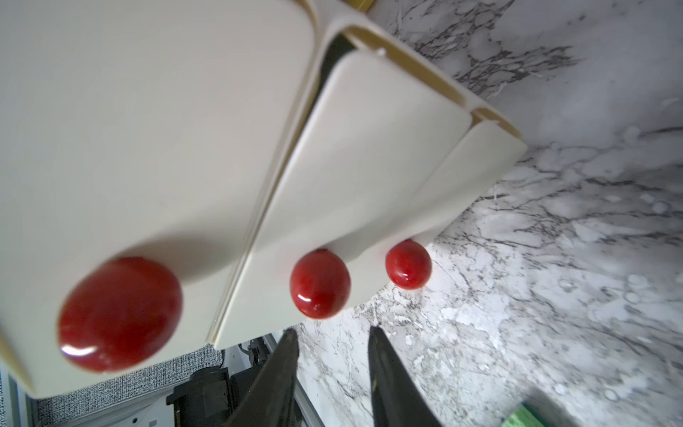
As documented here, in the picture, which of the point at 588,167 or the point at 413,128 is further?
the point at 588,167

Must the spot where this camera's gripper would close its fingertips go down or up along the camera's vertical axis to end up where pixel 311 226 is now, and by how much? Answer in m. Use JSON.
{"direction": "up", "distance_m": 0.043}

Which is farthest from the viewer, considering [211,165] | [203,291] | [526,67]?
[526,67]

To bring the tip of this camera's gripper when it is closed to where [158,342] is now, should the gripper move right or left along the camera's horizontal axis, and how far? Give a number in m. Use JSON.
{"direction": "left", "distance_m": 0.049}

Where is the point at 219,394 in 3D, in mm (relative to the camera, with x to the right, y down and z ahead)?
(-181, 280, 383)

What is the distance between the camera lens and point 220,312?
123 millimetres

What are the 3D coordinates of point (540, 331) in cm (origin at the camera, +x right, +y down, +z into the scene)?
(12.1, 6.8, 13.9)

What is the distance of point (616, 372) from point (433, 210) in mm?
110

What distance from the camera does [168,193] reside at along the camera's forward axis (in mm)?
61

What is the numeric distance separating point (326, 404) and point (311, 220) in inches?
12.23

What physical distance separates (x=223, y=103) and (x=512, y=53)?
0.607 feet

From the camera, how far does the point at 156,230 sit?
6.8 cm

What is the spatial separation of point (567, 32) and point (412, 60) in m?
0.14

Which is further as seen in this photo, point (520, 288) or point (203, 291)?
point (520, 288)

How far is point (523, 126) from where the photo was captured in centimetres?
14.7

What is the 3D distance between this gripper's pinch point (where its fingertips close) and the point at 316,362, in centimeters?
27.3

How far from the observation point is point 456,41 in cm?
18.1

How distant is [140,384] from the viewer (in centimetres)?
57.7

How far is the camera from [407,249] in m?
0.15

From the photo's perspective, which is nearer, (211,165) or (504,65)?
(211,165)

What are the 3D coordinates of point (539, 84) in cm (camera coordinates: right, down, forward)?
(12.3, -6.7, 14.1)

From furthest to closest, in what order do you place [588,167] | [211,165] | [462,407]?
[462,407] > [588,167] > [211,165]

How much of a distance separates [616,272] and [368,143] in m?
0.14

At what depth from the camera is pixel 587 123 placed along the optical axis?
126 mm

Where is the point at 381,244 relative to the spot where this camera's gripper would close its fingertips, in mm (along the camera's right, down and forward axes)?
(30, -29, 55)

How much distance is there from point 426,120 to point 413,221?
0.08 metres

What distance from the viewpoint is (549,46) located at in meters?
0.14
